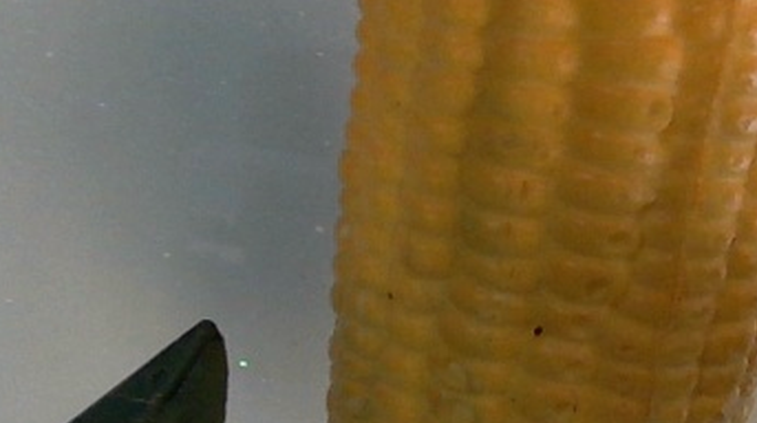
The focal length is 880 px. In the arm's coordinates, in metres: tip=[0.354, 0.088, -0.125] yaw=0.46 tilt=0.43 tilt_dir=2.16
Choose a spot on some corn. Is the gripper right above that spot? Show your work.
Corn: at (577, 199)
Spot straight below the gripper: (579, 359)
Offset right in the picture ≈ -0.002 m
Offset up in the picture ≈ 0.021 m
Picture right, in the arm's axes = (cos(yaw), sin(yaw)) = (cos(0.46), sin(0.46)) = (0.896, 0.444)
Picture up, in the arm's axes = (-sin(yaw), cos(yaw)) = (-0.444, 0.896)
Move = offset right × picture right + offset up × picture up = -0.002 × (0.896, 0.444) + 0.021 × (-0.444, 0.896) = (-0.011, 0.018) m
Goal = tip + move = (0.354, 0.088) + (-0.011, 0.018) = (0.343, 0.106) m
Length of the move = √((-0.011)² + 0.018²) = 0.021 m
Lined up (within 0.02 m)? 0.021 ≥ 0.02, so no
